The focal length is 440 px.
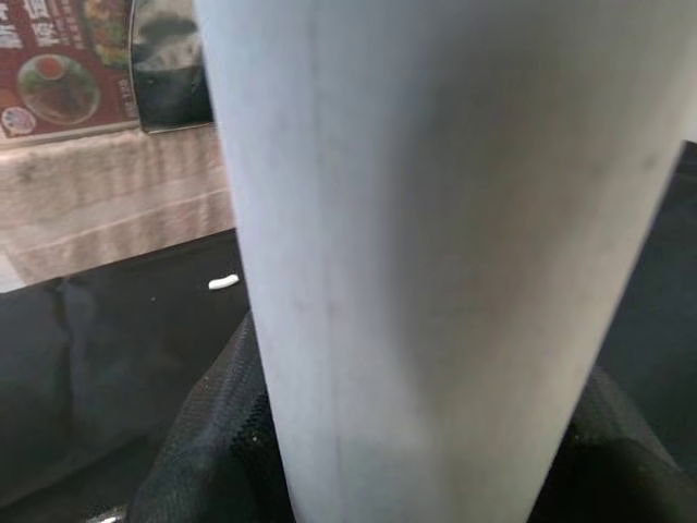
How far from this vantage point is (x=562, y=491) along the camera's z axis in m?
0.06

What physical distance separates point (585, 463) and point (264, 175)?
0.06 metres

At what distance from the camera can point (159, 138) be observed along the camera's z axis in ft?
2.03

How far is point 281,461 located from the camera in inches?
2.49

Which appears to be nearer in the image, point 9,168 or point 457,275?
point 457,275

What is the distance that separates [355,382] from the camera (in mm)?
58

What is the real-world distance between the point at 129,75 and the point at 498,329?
661mm

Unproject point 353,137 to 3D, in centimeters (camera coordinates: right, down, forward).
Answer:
(0.0, -1.3, 4.6)

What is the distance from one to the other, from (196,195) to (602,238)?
0.70m

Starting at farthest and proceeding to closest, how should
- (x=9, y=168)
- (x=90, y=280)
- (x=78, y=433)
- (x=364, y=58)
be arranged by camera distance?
(x=9, y=168)
(x=90, y=280)
(x=78, y=433)
(x=364, y=58)

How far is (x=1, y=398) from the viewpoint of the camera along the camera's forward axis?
24.9cm

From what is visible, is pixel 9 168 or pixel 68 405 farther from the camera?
pixel 9 168

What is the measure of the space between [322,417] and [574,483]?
1.45 inches

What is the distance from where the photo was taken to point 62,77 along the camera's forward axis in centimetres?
55.0

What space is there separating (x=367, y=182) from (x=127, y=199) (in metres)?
0.68

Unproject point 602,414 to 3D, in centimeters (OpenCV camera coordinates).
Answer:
(3.6, 2.3, 6.3)

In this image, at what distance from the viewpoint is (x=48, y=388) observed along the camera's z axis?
0.25 metres

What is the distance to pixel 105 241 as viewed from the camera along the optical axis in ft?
2.13

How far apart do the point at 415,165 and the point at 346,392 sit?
31 millimetres

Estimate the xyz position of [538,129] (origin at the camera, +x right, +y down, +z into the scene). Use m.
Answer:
(0.019, -0.013, 0.044)

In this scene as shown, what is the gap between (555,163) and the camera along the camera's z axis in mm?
45

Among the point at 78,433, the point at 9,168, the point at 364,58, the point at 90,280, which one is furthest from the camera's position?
the point at 9,168

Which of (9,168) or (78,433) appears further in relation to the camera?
(9,168)
